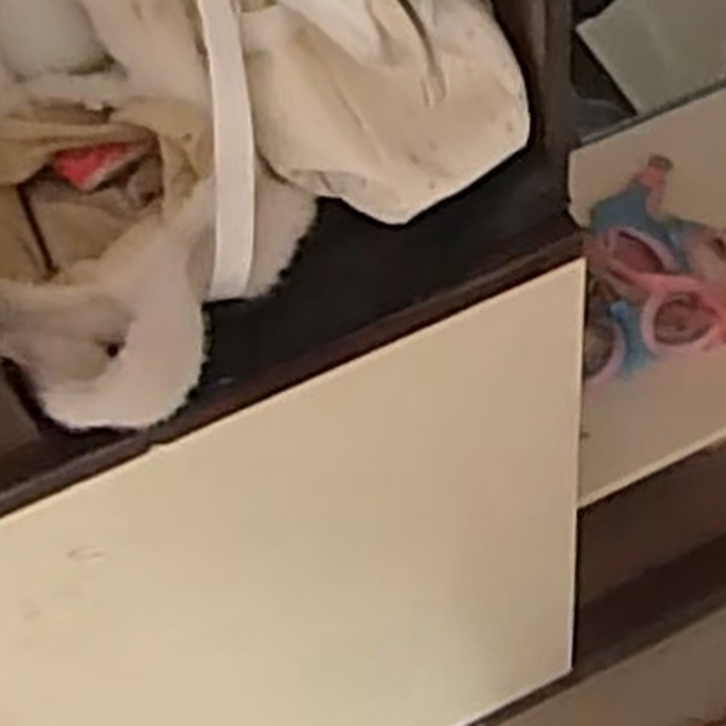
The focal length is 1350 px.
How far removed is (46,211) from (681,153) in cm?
74.4

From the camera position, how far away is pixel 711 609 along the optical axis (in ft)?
4.96

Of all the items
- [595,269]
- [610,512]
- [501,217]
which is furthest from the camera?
[610,512]

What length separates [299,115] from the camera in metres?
0.71

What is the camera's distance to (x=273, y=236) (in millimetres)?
749

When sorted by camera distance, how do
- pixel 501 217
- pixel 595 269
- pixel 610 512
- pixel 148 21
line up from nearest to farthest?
pixel 148 21
pixel 501 217
pixel 595 269
pixel 610 512

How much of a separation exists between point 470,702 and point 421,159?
2.835ft

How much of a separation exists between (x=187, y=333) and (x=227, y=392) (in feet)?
0.15

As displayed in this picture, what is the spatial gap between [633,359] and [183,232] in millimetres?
605

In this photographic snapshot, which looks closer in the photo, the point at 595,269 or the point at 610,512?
the point at 595,269

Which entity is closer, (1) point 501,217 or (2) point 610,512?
(1) point 501,217

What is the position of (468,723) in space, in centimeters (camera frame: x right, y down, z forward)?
(11.5, 38.9, 146.2)

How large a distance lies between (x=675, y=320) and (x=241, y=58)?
64.2 centimetres

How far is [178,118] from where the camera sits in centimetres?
71.2

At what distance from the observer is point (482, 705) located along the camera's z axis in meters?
1.45

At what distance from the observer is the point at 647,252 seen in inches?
48.95

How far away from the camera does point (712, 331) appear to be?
1.22 m

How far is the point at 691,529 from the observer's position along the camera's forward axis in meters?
1.49

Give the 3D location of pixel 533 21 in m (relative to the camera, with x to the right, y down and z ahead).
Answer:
(0.089, -0.178, 0.693)

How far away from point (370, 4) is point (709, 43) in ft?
2.99

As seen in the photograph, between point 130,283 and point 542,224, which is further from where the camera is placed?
point 542,224

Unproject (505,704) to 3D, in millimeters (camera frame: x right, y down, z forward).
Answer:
(154, 368, 1457)

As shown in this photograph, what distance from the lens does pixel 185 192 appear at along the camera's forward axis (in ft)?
2.36
